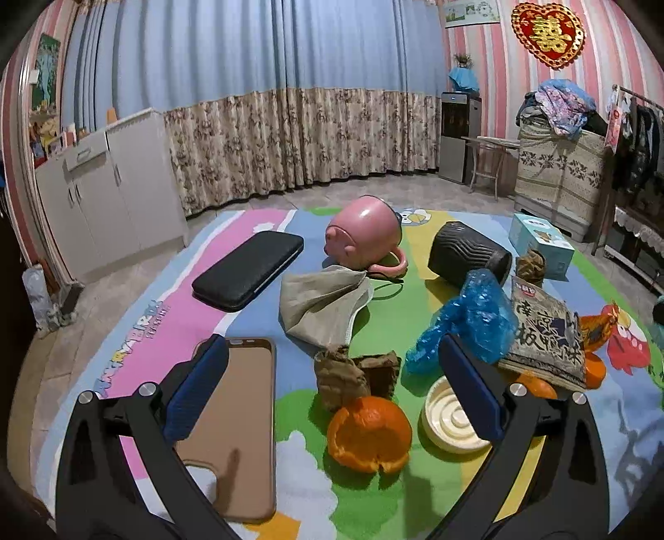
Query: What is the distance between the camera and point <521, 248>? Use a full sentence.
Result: Judging by eye, point <521, 248> is 0.31 m from the camera.
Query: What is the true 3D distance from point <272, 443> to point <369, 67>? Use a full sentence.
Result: Going straight from point <272, 443> to point <369, 67> covers 2.82 m.
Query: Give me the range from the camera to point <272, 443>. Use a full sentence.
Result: The distance from the camera to point <272, 443> is 0.13 m.
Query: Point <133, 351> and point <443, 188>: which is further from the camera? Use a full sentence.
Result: Of point <133, 351> and point <443, 188>, the more distant from the viewpoint is point <443, 188>.
